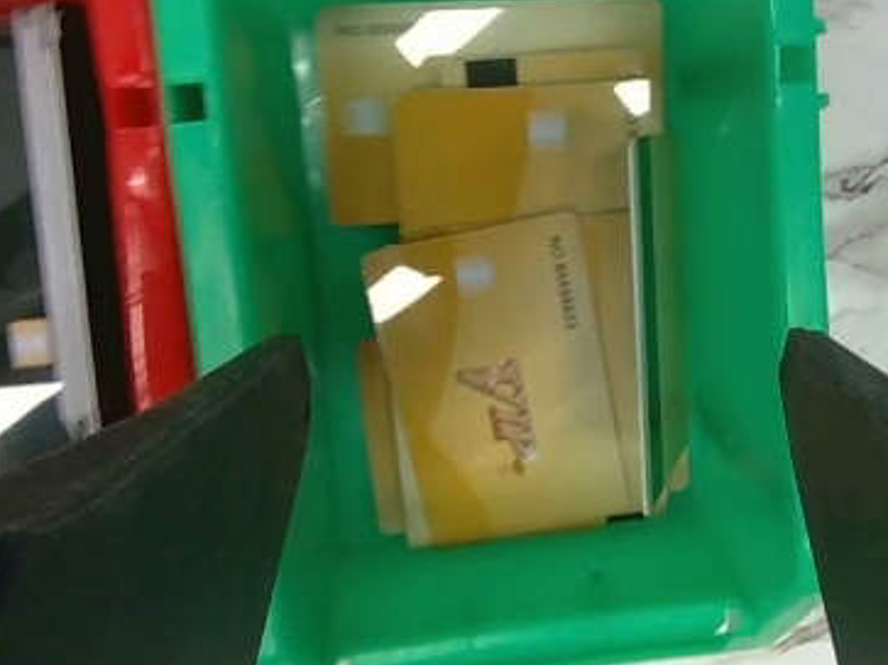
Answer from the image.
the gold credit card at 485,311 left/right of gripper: Left.
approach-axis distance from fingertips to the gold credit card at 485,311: 2 inches.
